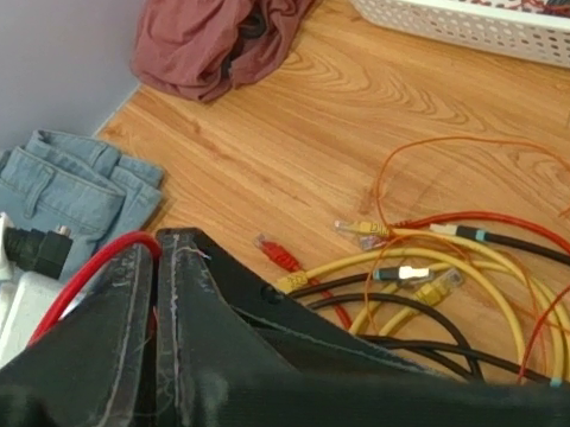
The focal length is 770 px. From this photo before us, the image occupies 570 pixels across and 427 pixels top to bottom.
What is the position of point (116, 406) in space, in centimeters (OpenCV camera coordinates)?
(-1.6, 1.8, 7.2)

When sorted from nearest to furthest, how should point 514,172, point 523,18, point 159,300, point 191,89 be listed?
1. point 159,300
2. point 523,18
3. point 514,172
4. point 191,89

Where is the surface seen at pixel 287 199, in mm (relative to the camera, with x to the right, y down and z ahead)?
(0, -13, 689)

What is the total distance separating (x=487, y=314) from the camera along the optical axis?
57.1cm

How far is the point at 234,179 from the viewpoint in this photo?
0.722 metres

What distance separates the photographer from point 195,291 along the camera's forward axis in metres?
0.110

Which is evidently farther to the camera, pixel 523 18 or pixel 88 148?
pixel 88 148

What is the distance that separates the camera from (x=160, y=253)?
0.426 feet

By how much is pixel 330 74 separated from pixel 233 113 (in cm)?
10.3

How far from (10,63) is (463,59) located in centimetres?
45.2

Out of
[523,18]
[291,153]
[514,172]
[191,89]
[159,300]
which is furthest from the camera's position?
[191,89]

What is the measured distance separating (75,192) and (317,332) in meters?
0.496

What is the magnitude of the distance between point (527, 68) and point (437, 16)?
0.287 ft

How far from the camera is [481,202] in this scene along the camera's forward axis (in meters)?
0.620

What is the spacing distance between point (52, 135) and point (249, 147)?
0.748ft

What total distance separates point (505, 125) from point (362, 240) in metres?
0.146

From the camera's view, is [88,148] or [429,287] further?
[88,148]

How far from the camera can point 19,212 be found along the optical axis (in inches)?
29.95

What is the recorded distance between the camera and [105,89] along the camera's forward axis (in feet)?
2.852

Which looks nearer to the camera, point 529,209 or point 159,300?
point 159,300

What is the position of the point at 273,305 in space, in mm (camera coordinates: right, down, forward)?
(-5, 34, 291)

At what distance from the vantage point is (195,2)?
80.4 centimetres

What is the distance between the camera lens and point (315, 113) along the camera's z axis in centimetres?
72.6
